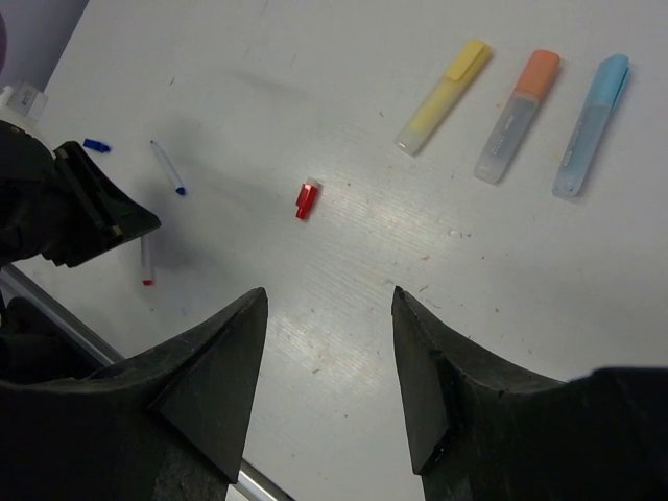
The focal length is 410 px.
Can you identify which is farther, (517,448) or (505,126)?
(505,126)

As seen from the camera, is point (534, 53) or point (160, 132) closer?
point (534, 53)

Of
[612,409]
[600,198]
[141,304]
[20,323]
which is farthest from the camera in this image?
[20,323]

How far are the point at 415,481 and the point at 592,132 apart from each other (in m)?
0.323

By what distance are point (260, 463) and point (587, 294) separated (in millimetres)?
326

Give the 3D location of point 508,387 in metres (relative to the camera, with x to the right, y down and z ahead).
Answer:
(0.026, 0.022, 0.064)

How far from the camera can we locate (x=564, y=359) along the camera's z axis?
31.7 cm

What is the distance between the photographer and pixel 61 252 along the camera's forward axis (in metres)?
0.375

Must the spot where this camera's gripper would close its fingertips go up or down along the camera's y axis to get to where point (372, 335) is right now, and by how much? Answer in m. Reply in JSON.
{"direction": "down", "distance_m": 0.060}

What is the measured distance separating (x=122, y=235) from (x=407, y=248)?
0.264 metres

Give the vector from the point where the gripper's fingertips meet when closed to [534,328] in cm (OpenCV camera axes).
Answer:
(16.0, 4.6, 17.8)

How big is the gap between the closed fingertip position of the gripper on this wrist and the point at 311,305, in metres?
0.250

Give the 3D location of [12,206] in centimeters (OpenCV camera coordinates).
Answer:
(-21.8, -2.8, 26.8)

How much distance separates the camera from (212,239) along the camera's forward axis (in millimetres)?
446

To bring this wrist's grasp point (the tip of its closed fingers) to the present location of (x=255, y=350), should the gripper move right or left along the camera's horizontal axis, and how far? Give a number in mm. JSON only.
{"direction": "left", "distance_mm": 22}

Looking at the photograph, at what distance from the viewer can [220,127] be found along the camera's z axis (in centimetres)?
46.6

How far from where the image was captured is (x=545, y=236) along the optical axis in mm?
335

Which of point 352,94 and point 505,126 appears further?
point 352,94

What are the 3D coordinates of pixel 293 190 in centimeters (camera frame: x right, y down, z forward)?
(-4.9, -5.9, 42.1)

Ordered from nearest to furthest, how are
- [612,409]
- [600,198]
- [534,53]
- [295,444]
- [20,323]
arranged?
1. [612,409]
2. [600,198]
3. [534,53]
4. [295,444]
5. [20,323]

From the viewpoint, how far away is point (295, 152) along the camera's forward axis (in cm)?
42.8

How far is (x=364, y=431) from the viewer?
0.361m

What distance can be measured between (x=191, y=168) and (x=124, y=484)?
0.452 m

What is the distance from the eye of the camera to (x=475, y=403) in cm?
5.3

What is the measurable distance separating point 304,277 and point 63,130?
42.5 cm

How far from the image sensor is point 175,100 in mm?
496
